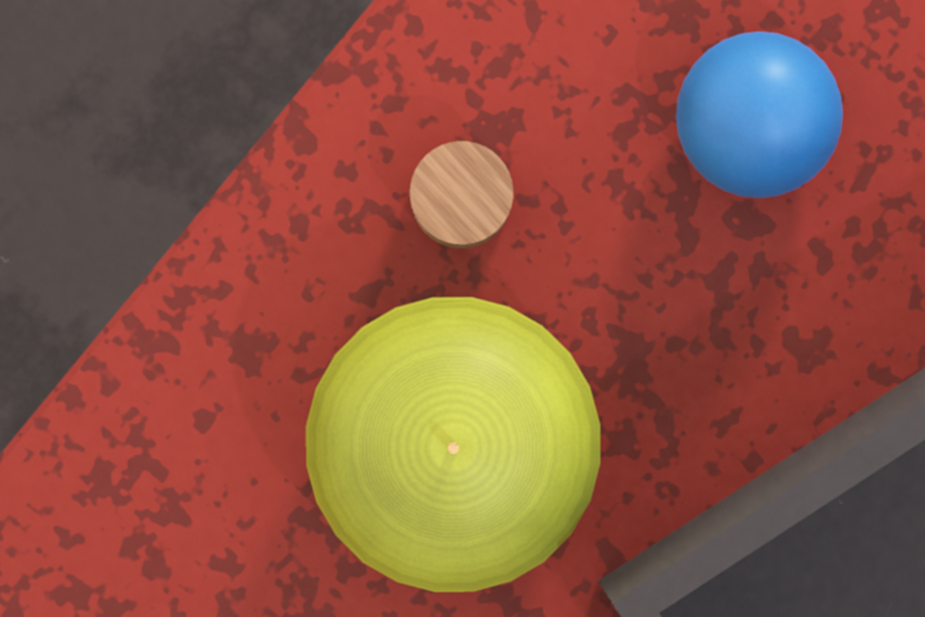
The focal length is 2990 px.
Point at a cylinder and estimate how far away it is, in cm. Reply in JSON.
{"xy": [461, 194], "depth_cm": 76.8}
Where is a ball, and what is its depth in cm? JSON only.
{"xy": [759, 115], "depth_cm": 75.2}
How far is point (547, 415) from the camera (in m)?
0.731
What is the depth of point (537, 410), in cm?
73.0
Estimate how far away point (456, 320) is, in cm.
73.8
